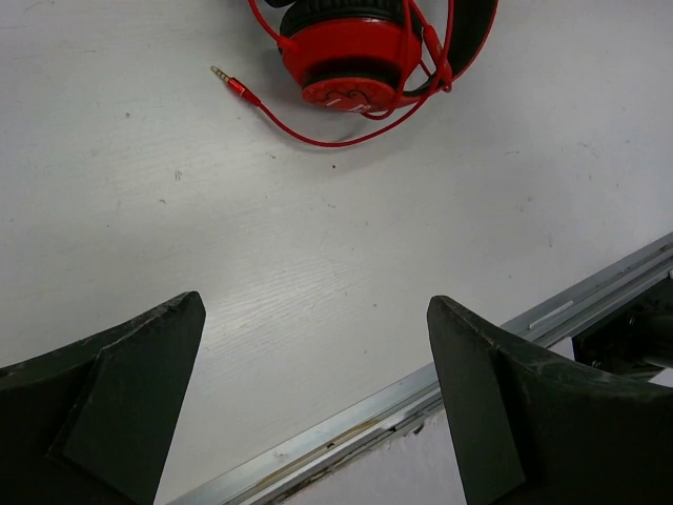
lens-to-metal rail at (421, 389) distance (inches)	14
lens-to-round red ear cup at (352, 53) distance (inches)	9
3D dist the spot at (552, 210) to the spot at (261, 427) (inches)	14
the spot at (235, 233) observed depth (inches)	11
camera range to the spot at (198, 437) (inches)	11
